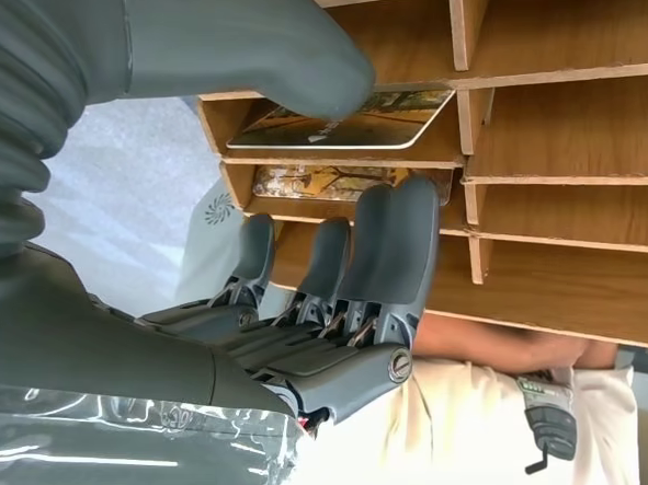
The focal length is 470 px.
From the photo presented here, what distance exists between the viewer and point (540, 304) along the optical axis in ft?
0.546

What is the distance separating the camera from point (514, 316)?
16.7cm

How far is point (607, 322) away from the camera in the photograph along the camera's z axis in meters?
0.153

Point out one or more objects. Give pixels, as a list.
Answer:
- patterned white-edged card [399,118]

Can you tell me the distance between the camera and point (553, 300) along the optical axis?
0.166 meters

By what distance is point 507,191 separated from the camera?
15.6 centimetres

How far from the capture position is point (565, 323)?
159 mm
